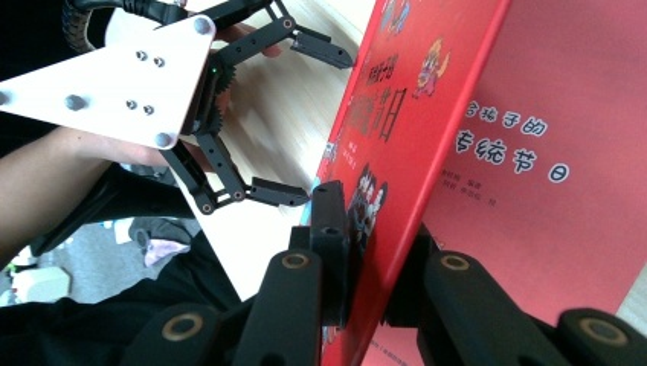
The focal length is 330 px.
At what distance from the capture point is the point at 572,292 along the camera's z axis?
6.28 inches

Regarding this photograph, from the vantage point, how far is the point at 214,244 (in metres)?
0.30

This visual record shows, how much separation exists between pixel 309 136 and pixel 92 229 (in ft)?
6.38

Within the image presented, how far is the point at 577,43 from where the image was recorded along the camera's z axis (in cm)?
16.1

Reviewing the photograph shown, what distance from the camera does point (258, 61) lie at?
10.76 inches

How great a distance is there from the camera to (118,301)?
426mm

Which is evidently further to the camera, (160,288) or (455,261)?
(160,288)

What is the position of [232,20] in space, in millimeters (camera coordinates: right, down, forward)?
(-53, -96, 195)

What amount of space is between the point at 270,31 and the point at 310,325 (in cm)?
18.8

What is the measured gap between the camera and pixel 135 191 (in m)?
0.47

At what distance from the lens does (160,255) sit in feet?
4.41

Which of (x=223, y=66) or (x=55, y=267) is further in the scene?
(x=55, y=267)

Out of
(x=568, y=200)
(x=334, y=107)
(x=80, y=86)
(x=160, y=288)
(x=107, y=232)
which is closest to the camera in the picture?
(x=80, y=86)

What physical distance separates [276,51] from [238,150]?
9.2cm

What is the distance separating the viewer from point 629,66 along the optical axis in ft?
0.49

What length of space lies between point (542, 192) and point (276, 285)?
0.16m

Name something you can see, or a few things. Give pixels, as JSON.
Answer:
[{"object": "raised cover", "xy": [397, 189]}]

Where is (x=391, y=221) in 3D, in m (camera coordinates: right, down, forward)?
(0.015, 0.008, 0.072)
